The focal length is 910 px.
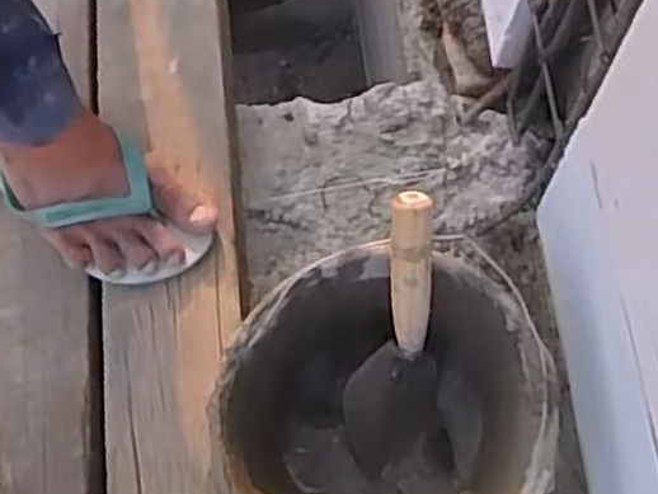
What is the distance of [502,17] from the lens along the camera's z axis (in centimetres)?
81.5

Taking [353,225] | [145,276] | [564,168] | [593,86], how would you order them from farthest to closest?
[353,225] → [145,276] → [564,168] → [593,86]

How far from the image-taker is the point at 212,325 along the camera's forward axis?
76.6 cm

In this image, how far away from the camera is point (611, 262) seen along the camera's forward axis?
0.611m

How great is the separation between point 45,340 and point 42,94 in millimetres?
205

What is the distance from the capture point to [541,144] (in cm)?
87.0

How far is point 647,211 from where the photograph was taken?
1.753 feet

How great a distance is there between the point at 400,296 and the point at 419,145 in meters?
0.270

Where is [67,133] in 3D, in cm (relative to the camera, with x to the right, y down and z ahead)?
(-21.5, -9.4, 76.0)

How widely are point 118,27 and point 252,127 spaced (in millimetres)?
157

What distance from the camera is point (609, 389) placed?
2.164 feet

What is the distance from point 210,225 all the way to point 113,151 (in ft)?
0.327

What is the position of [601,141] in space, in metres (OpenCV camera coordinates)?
(0.185, -0.071, 0.604)

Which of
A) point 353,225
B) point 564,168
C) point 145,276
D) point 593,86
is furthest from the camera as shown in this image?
point 353,225

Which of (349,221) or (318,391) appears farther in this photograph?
(349,221)

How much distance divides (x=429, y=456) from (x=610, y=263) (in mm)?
251

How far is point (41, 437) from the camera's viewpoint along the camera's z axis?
0.740 m

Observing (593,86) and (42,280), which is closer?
(593,86)

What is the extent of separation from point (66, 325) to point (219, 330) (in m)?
0.129

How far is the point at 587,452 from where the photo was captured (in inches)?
29.21

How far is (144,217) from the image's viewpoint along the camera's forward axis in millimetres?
762

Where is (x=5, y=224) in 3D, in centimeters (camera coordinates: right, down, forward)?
(-28.0, -2.0, 80.2)
